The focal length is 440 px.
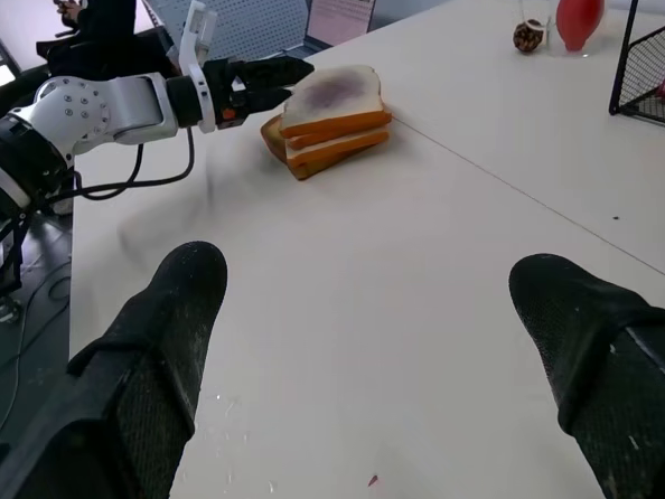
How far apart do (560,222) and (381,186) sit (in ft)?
0.522

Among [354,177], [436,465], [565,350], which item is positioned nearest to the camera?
[565,350]

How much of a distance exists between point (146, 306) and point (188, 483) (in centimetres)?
21.7

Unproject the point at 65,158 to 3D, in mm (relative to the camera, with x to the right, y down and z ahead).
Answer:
(-229, -78, 374)

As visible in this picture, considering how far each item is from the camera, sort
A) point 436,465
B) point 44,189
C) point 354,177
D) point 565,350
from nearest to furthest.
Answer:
point 565,350, point 436,465, point 44,189, point 354,177

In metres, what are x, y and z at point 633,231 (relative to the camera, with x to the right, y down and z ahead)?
(0.213, -0.013, 0.317)

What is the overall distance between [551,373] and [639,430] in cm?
2.4

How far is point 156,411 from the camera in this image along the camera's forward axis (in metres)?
0.067

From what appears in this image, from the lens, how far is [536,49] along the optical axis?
57.6cm

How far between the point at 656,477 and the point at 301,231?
34.9 centimetres

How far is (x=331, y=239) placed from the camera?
0.381 metres

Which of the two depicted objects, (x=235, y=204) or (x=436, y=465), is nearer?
(x=436, y=465)

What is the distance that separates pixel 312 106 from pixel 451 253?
0.805 ft

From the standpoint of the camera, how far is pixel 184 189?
0.498 meters

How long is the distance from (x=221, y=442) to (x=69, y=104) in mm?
301

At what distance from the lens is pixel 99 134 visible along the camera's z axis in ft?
1.275

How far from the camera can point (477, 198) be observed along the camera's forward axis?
0.382 meters

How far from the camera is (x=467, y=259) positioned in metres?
0.329

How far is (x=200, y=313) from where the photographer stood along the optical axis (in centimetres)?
8.7

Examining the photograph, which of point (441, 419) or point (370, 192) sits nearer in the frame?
point (441, 419)

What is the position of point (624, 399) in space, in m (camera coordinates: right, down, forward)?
(0.044, 0.023, 0.068)

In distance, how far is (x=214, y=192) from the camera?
1.578 feet
